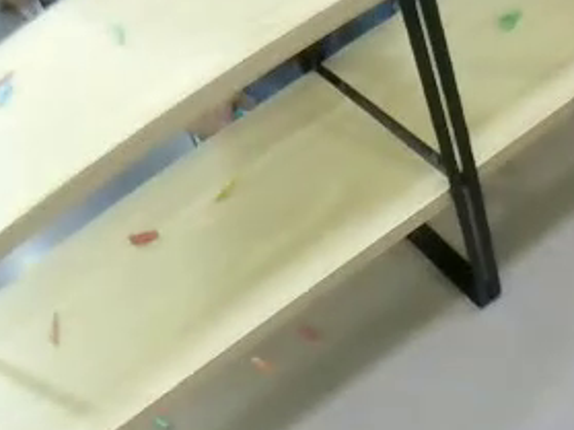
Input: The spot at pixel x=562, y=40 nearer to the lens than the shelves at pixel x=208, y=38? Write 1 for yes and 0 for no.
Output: 0
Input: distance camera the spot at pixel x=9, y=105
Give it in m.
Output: ~0.437 meters
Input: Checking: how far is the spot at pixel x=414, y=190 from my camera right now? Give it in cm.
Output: ~52.6 centimeters
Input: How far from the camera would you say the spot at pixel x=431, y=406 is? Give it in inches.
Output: ~23.1 inches
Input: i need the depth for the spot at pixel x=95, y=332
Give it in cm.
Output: ~54.6 centimeters
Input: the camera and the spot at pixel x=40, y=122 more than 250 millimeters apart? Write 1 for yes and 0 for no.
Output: 1
